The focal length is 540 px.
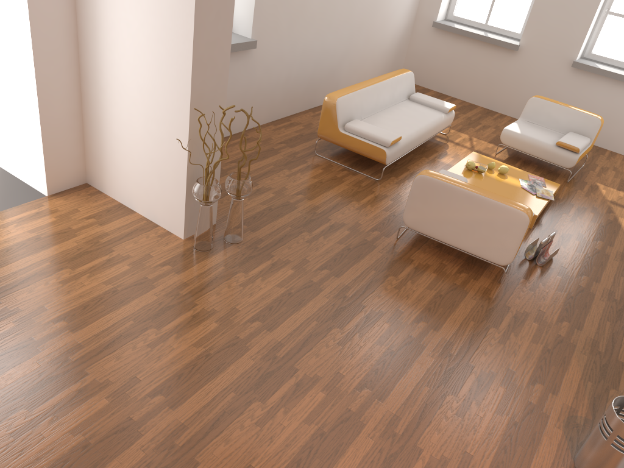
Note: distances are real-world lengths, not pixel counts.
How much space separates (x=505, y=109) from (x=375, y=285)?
5377 millimetres

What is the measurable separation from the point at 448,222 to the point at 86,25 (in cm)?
299

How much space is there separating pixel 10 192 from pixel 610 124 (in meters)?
7.37

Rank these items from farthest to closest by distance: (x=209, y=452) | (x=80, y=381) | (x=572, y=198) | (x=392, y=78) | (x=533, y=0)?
(x=533, y=0), (x=392, y=78), (x=572, y=198), (x=80, y=381), (x=209, y=452)

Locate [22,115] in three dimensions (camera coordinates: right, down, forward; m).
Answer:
(-2.15, -0.88, 4.00)

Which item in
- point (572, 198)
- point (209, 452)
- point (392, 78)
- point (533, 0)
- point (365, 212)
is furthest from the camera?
point (533, 0)

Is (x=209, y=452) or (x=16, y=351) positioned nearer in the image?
(x=209, y=452)

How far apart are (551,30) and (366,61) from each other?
2555 millimetres

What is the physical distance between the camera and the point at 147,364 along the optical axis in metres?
2.97

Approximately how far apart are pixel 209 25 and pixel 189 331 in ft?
6.13

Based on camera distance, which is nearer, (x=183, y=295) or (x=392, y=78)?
(x=183, y=295)

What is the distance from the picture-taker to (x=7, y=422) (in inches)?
99.8

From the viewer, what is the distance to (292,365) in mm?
3141

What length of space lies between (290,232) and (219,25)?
1.67 metres

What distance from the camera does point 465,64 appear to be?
8253 millimetres

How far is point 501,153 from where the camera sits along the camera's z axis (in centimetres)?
672

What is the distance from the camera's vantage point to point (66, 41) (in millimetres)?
3802

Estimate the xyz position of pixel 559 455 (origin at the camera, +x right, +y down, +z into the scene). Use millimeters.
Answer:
(1331, 1193, 2911)

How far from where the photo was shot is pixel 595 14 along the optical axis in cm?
713

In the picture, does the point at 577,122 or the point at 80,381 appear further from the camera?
the point at 577,122

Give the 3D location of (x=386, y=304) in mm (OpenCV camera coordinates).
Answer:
(516, 495, 3767)

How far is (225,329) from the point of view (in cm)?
330

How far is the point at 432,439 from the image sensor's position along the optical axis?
286 cm
